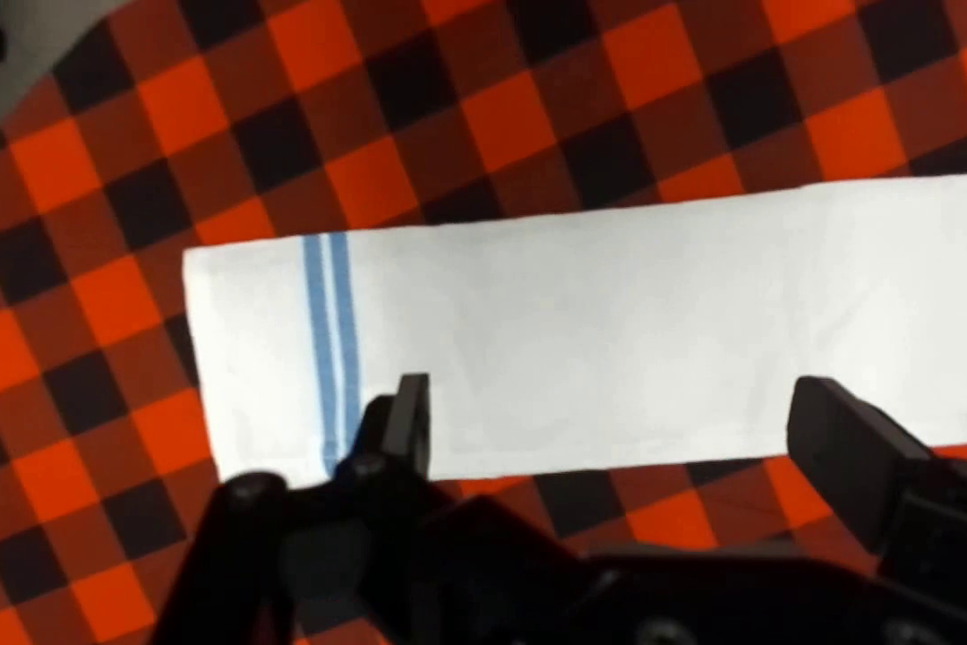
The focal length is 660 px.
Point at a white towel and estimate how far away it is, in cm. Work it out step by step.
Location: (608, 332)
Edges: (618, 209), (636, 466)
Apparent size = sqrt((636 - 618)^2 + (466 - 209)^2) = 258 px
Real size: about 14.1 cm
Depth = focal length * real size / apparent size = 660 * 14.1 / 258 = 36.1 cm
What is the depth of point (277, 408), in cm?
37.4
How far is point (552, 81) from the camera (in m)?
0.345
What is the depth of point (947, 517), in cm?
9.6
